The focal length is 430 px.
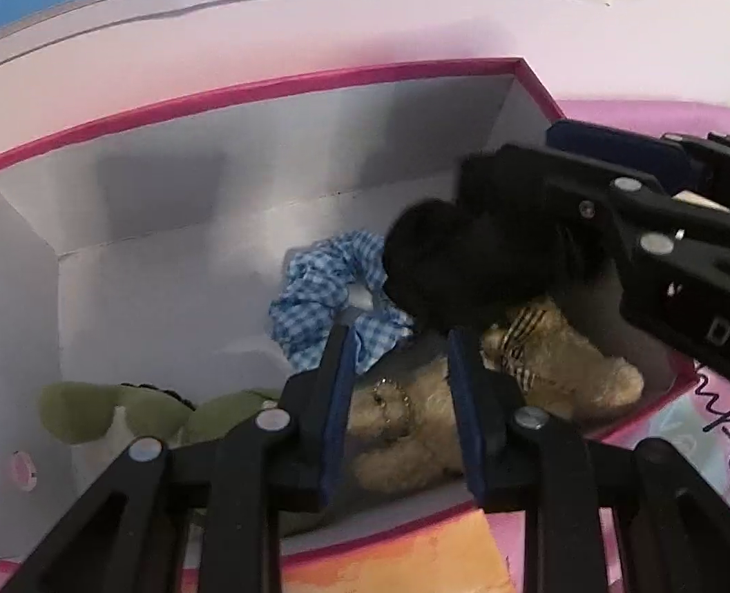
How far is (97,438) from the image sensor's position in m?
0.127

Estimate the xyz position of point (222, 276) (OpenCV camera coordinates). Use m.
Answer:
(-0.072, -0.009, 0.208)

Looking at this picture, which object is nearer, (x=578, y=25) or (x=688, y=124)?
(x=578, y=25)

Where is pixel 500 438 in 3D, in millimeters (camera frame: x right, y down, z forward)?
(25, 28, 75)

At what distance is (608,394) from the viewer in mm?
124

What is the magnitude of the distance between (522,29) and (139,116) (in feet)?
0.659

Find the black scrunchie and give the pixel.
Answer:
(451, 261)

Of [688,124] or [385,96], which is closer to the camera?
[385,96]

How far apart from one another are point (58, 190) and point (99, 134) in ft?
0.134

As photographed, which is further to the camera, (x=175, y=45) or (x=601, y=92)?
(x=601, y=92)

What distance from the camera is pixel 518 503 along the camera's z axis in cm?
6.8

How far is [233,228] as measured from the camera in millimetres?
215

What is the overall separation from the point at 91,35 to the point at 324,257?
162 mm

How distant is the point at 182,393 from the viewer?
182mm

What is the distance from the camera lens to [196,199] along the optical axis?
0.642 feet

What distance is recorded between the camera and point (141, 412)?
133 mm

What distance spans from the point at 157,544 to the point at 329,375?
2.07 inches

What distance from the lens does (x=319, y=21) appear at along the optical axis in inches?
6.69
